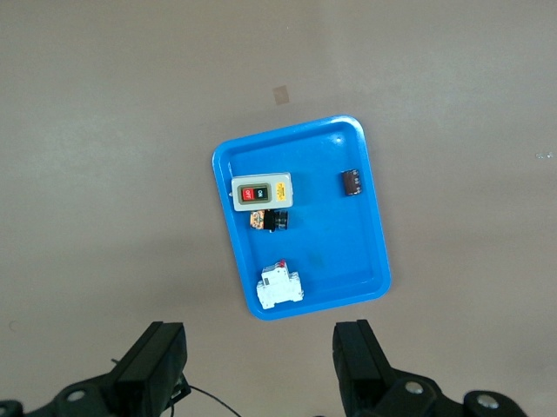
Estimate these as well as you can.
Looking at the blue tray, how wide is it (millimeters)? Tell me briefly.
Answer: 259mm
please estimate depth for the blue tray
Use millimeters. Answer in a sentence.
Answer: It's about 621mm away.
